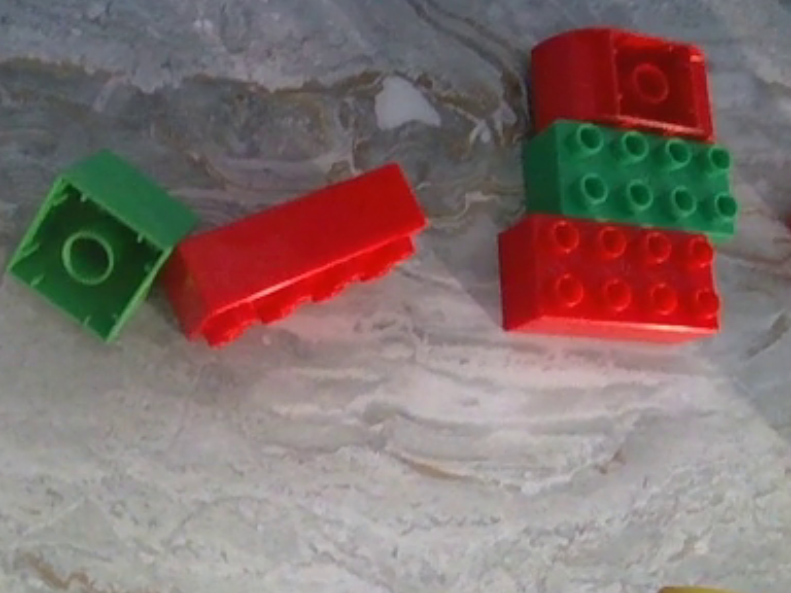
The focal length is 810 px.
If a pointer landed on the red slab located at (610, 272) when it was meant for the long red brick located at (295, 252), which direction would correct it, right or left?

left

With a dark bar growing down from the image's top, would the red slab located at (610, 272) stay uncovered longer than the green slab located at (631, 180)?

yes

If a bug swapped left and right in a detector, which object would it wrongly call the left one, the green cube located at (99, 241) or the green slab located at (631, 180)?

the green slab

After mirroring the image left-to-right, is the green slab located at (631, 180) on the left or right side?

left

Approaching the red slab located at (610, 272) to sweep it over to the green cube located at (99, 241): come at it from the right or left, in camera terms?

right

